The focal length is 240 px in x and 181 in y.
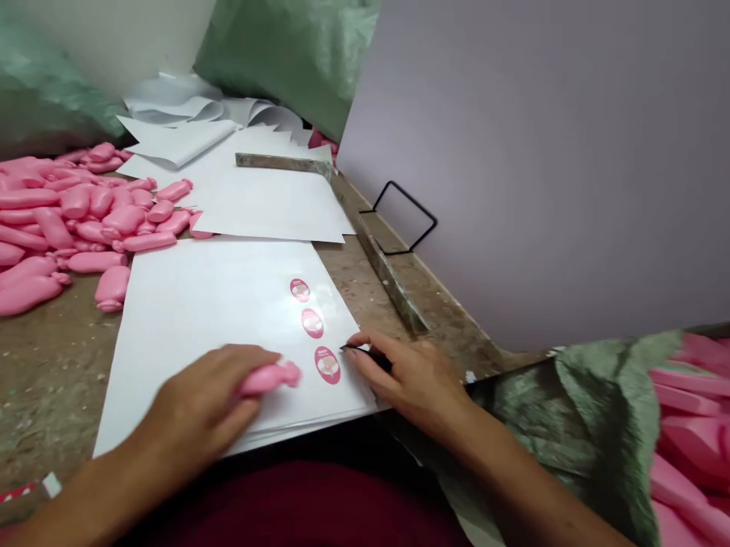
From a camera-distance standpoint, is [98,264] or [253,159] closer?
[98,264]

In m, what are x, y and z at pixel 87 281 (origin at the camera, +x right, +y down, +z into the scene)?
(-0.383, 0.016, 0.232)

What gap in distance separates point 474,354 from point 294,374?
0.248 meters

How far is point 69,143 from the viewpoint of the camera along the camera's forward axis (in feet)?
1.075

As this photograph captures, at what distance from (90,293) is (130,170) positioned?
15.06 inches

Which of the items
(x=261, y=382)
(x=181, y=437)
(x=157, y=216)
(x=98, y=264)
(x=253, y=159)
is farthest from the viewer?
(x=253, y=159)

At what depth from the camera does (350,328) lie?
306 mm

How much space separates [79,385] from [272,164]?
0.608 metres

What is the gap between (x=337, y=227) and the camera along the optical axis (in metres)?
0.437

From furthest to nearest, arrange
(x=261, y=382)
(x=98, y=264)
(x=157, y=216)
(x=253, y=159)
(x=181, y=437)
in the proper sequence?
(x=253, y=159) > (x=157, y=216) > (x=98, y=264) > (x=261, y=382) > (x=181, y=437)

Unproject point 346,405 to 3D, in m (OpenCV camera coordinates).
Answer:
(-0.019, 0.171, 0.239)

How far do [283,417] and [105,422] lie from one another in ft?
0.540

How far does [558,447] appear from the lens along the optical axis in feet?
1.044

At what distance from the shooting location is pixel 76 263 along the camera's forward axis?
224 mm

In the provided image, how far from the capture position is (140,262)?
0.261 meters

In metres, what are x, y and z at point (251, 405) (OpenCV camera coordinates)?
(-0.088, 0.139, 0.171)

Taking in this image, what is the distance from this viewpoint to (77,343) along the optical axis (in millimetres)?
189

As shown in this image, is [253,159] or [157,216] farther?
[253,159]

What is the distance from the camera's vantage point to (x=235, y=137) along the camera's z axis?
0.535m

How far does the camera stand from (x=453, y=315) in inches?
15.21

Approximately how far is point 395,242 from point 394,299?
0.153 metres

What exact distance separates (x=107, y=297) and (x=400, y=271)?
0.421m

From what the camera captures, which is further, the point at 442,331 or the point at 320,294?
the point at 442,331
